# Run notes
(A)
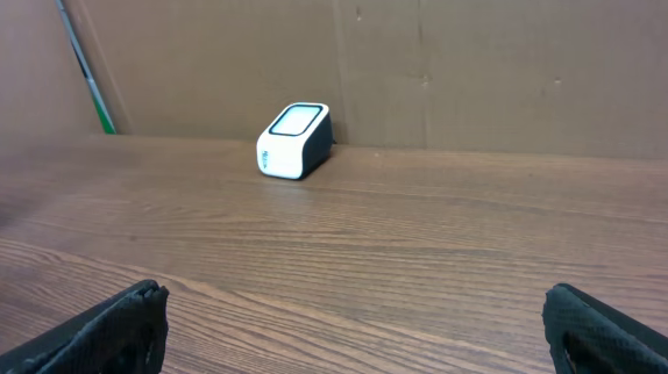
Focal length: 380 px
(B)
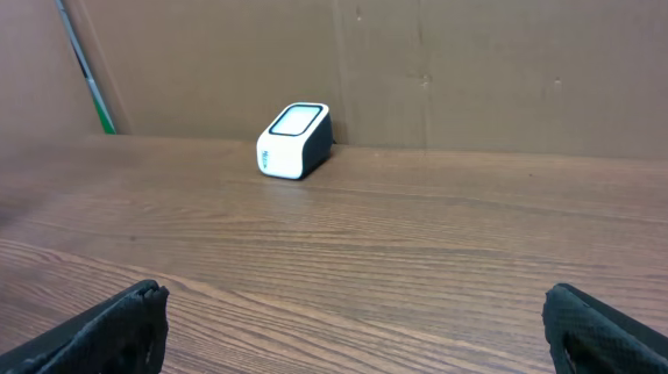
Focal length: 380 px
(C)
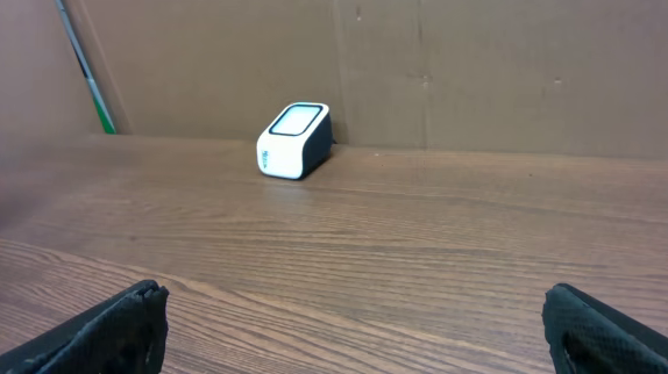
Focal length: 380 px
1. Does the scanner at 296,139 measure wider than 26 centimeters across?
Nope.
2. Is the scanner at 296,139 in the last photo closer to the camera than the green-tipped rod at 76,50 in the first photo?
Yep.
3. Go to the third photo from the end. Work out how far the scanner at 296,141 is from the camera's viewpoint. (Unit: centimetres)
57.7 centimeters.
